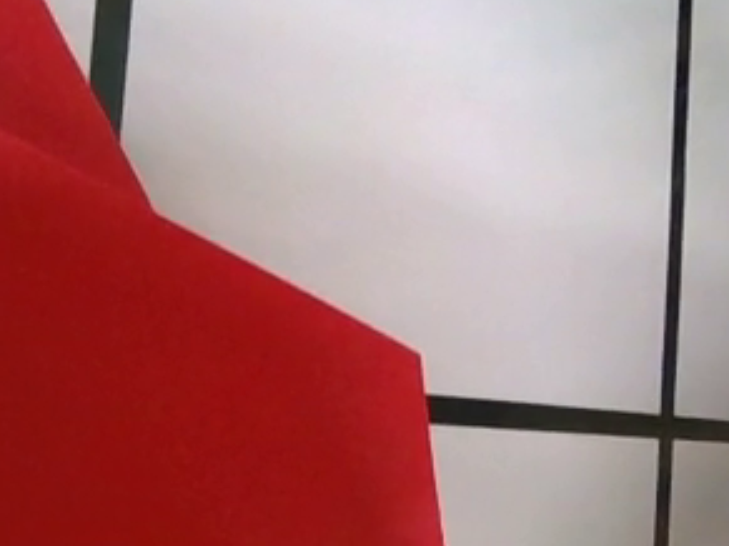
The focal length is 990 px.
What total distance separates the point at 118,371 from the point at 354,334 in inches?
1.11

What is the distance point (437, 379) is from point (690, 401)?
0.058 meters

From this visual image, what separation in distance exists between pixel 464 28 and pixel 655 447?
2.88 inches

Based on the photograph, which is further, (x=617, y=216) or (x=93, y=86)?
(x=617, y=216)

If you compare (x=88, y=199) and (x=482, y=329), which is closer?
(x=88, y=199)

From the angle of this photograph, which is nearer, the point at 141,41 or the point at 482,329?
the point at 141,41

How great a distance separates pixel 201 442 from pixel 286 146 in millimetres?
38

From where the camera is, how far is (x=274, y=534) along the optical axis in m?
0.103

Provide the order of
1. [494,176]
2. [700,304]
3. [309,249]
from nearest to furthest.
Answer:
[309,249]
[494,176]
[700,304]

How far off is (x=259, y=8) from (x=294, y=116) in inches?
0.50

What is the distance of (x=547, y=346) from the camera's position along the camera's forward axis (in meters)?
0.145

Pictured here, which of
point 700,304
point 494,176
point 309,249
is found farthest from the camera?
point 700,304

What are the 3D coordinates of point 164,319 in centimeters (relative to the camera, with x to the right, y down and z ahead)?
(-2.0, 0.5, 9.9)

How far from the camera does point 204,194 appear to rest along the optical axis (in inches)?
4.43

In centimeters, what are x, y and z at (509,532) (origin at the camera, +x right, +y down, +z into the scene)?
(2.1, 3.7, 13.7)

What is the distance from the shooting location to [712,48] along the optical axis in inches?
6.92

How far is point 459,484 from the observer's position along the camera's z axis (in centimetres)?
13.2

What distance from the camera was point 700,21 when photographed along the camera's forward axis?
0.174 meters

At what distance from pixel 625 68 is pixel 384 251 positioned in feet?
0.194

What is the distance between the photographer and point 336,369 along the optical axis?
0.109 meters

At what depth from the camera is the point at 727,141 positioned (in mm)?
177

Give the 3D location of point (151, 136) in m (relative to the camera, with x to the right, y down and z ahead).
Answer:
(-0.023, -0.014, 0.109)

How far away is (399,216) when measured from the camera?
0.129m
